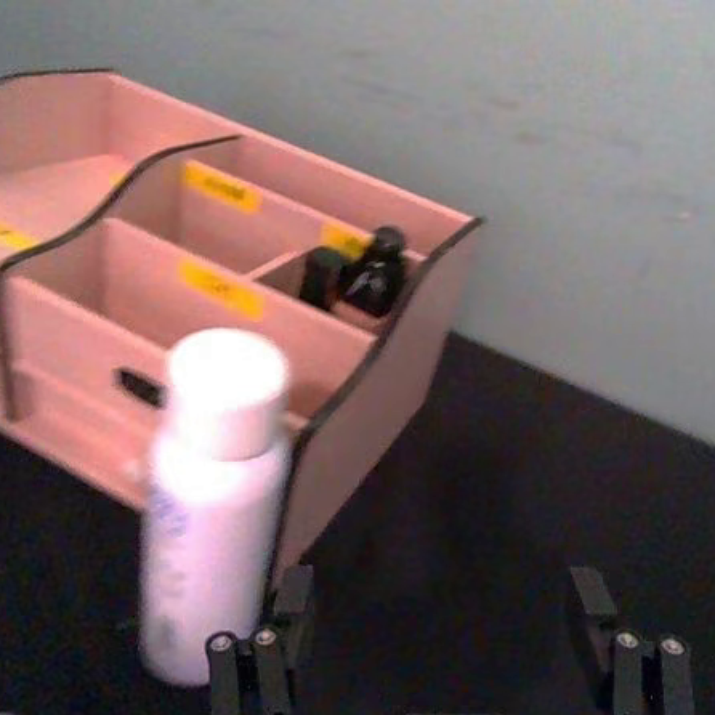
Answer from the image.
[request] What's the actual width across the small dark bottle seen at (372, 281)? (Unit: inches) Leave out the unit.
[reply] 0.9
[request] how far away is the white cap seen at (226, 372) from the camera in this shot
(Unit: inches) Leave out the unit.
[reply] 7.2
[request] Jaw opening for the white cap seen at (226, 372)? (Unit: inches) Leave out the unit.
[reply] 1.2
